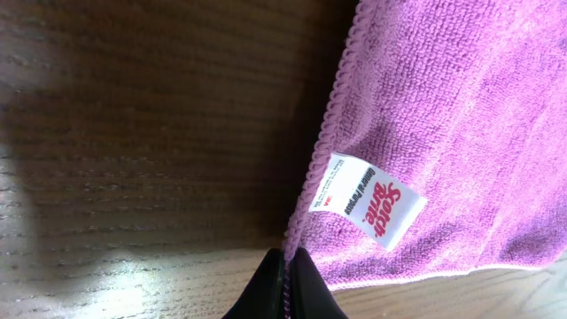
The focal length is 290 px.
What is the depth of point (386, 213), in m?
0.09
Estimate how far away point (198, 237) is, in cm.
8.7
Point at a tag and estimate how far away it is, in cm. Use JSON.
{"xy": [361, 193], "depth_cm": 10.0}
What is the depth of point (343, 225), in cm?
10.8
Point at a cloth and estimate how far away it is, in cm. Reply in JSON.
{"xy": [447, 105], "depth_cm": 11.1}
